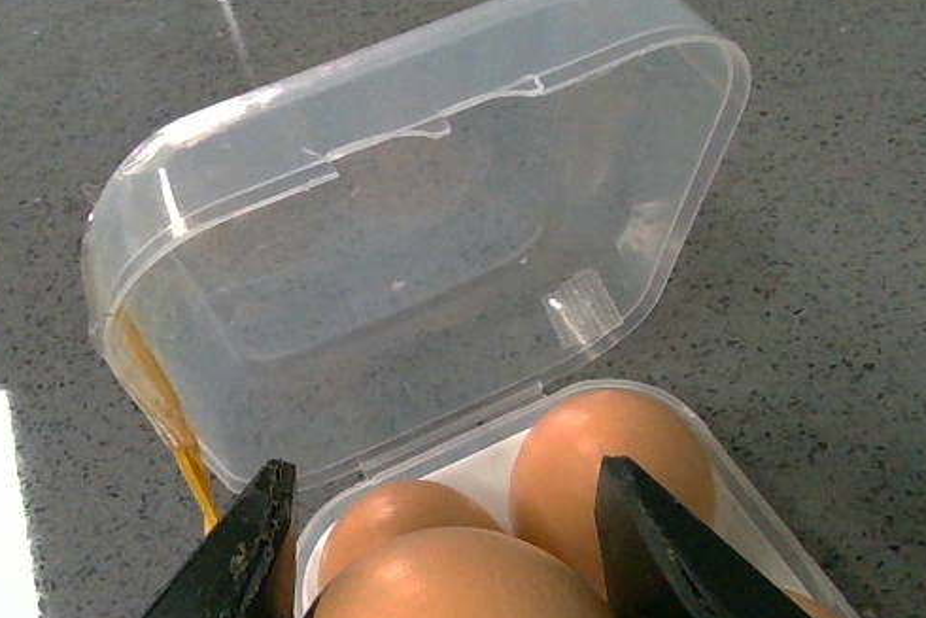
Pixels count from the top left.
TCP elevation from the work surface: 0.104 metres
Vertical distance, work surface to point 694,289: 0.000 metres
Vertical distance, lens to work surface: 0.197 metres
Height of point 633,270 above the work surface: 0.063 metres
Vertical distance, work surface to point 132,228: 0.137 metres
